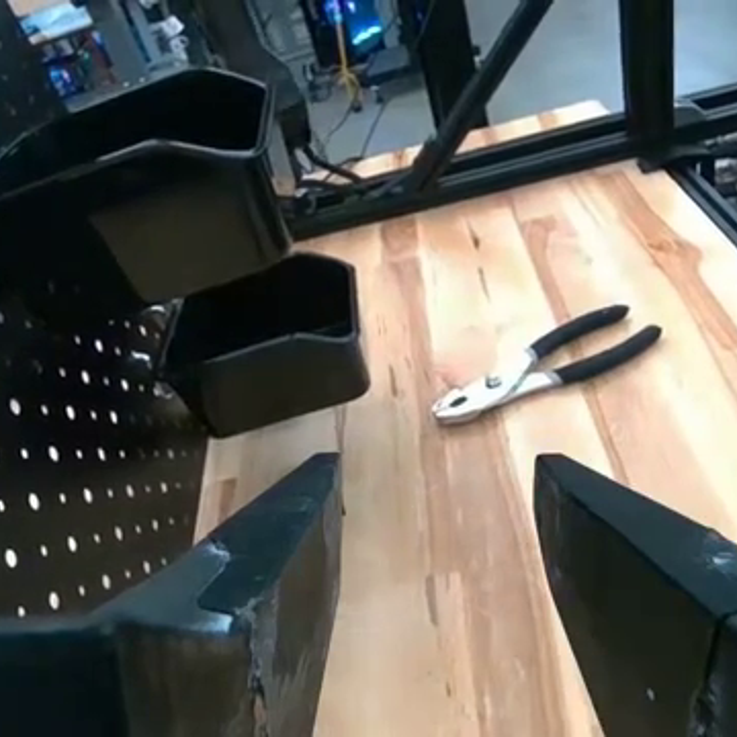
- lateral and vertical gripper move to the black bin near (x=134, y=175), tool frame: 92 mm left / 43 mm up
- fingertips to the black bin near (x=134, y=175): 163 mm
